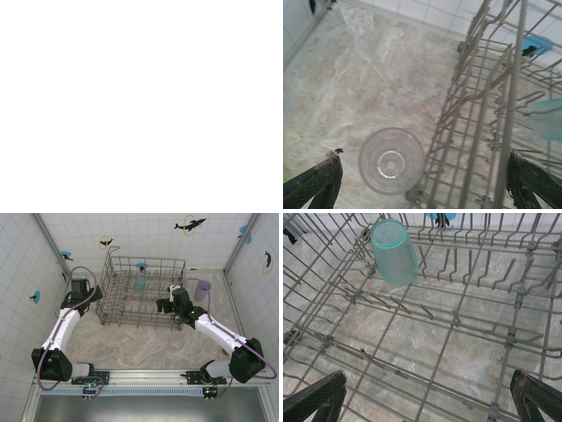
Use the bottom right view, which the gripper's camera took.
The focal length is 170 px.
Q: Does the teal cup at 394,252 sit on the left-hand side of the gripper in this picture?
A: Yes.
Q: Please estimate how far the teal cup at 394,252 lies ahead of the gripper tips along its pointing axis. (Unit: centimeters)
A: Roughly 20.3 cm.
